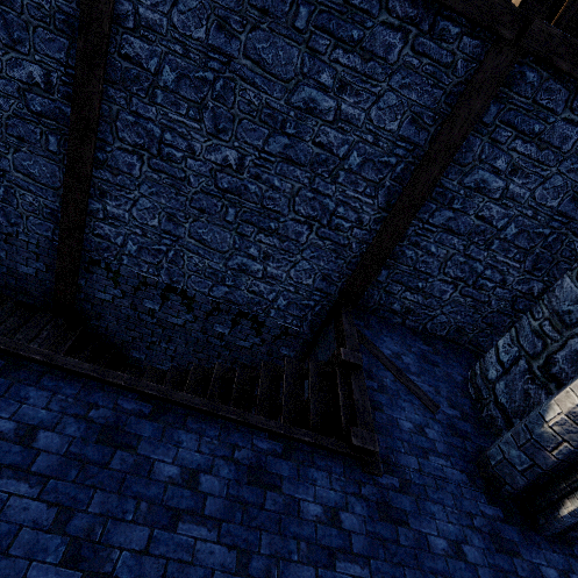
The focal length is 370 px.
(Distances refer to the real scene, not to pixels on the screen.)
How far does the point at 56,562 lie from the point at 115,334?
577 cm

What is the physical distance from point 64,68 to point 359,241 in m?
5.24

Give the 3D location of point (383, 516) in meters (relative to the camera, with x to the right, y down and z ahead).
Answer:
(1.01, 2.45, 4.05)

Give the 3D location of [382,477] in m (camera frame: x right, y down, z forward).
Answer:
(1.09, 2.22, 4.45)

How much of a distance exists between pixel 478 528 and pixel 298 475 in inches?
90.9

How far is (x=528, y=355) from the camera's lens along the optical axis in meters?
5.80

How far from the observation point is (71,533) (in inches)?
112

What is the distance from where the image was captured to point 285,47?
5.05 meters

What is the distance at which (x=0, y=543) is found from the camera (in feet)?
8.65

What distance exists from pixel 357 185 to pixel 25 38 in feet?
17.1

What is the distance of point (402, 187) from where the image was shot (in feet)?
19.9

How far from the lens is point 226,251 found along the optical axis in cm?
680

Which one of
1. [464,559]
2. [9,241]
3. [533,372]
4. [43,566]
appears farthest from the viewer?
[9,241]

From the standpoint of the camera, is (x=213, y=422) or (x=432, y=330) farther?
(x=432, y=330)

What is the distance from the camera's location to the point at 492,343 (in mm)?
7797

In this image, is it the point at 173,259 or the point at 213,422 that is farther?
the point at 173,259

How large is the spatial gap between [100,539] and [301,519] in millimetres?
1797

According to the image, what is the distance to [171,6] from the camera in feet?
15.9

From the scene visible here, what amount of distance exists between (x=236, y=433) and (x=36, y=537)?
190 centimetres

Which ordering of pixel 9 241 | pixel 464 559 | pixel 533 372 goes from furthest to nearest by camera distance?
pixel 9 241 > pixel 533 372 > pixel 464 559

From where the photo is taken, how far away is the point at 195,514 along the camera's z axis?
3312 mm

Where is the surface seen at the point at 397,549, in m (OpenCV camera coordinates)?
(1.09, 2.64, 3.83)

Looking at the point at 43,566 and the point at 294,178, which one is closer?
the point at 43,566
